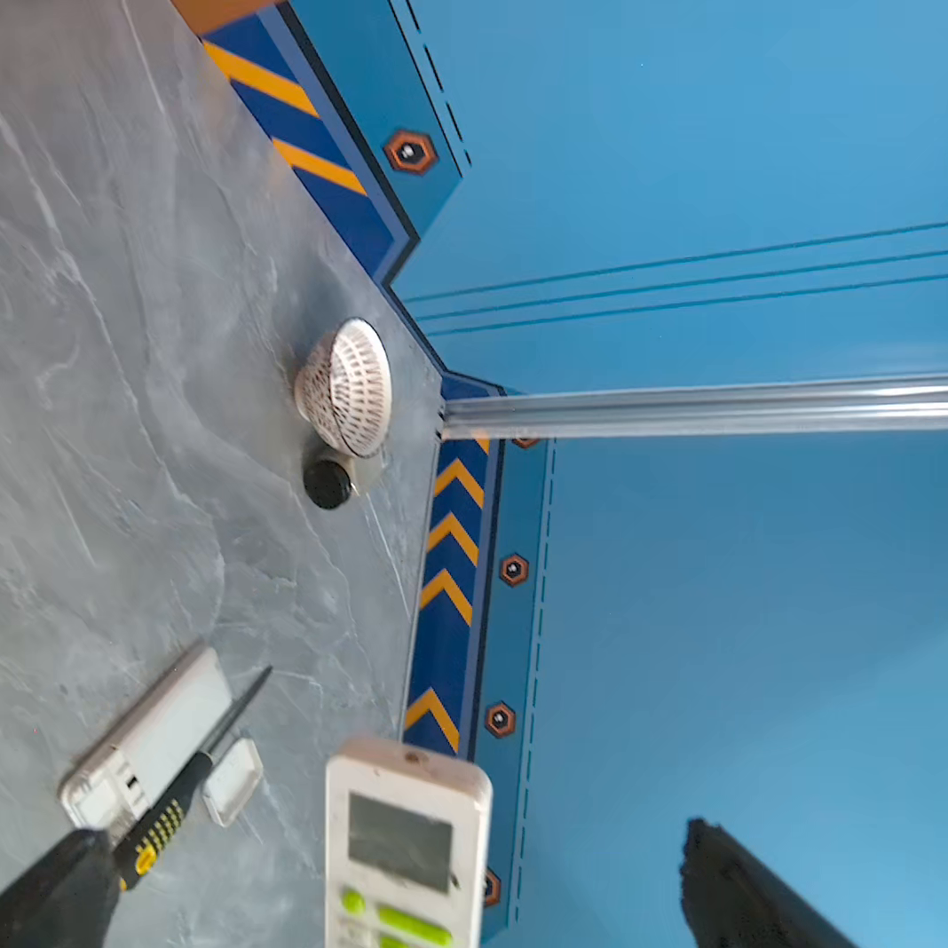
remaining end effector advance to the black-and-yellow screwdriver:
19.0 centimetres
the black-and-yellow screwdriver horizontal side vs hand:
left
